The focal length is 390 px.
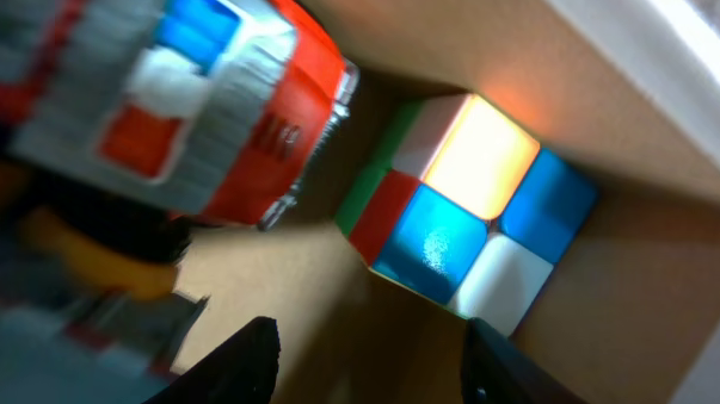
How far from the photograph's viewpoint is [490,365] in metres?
0.070

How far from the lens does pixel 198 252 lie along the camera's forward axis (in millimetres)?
131

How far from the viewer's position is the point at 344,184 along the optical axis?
0.139 metres

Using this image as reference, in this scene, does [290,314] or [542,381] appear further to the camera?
[290,314]

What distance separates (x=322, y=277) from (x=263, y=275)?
21 mm

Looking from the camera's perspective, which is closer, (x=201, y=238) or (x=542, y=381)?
(x=542, y=381)

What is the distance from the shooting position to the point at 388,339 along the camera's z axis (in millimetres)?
156

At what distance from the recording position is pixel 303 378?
15.0 centimetres

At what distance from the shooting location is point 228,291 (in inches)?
5.37

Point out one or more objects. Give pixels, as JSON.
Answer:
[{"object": "tan floor", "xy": [647, 285]}]

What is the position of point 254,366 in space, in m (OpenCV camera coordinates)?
(-0.022, 0.035, 0.081)

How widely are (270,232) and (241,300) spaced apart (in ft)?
0.088

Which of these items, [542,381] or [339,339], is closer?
[542,381]

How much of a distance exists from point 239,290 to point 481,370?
0.300 feet

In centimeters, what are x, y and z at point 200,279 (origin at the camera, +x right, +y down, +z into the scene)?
(-5.5, 2.7, 13.3)

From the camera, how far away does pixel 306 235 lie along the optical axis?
5.48 inches

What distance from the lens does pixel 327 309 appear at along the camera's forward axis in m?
0.147
